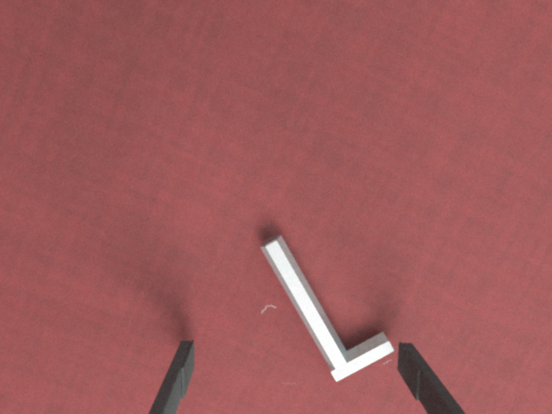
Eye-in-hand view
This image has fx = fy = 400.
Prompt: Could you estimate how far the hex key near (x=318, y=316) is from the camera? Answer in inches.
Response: 5 in

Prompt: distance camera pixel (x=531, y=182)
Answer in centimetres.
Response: 13 cm

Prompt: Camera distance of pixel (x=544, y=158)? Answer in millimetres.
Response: 125 mm

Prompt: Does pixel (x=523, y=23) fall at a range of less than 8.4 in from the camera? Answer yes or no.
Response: Yes

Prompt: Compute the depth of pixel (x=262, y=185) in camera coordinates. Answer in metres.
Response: 0.12 m

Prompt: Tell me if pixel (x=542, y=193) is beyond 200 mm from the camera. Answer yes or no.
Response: No

